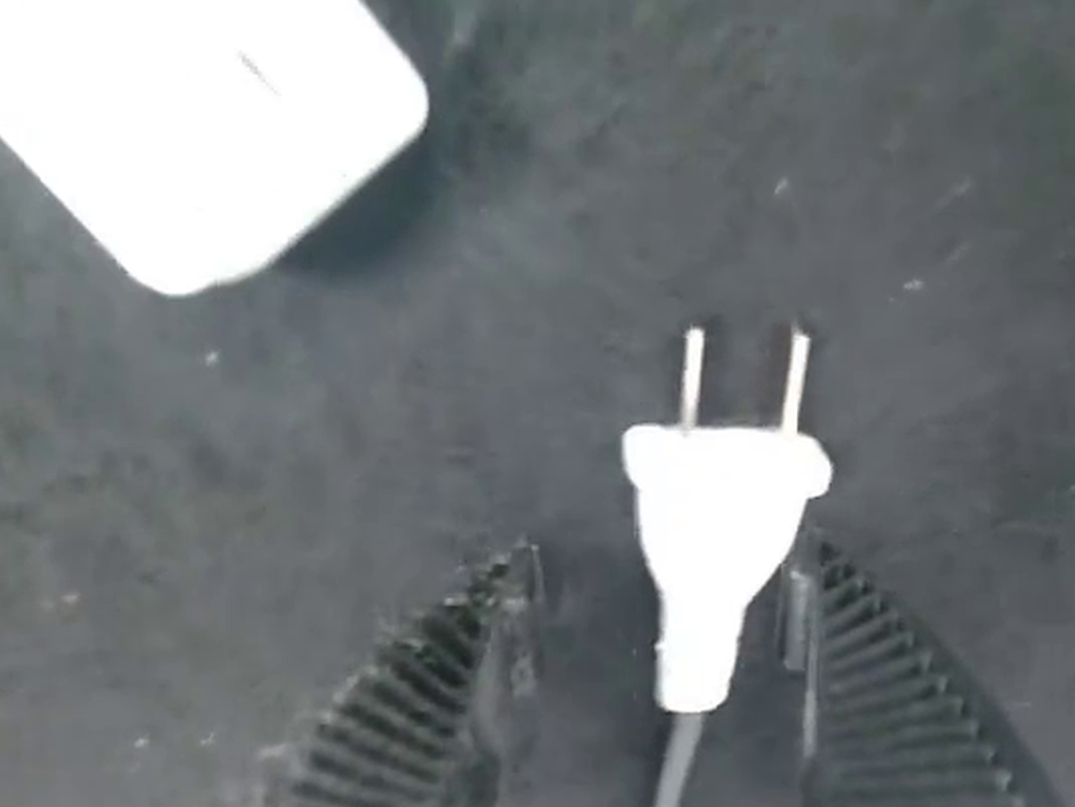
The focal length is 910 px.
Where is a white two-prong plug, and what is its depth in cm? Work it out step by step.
Location: (723, 492)
Edges: (639, 528), (803, 505)
Apparent size = √((803 - 639)² + (528 - 505)²) = 166 px
Actual size ≈ 2.1 cm
Distance from the camera = focal length · actual size / apparent size = 910 · 2.1 / 166 = 11.5 cm
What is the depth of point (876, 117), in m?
0.106
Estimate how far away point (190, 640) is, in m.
0.120
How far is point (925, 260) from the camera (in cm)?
11.3
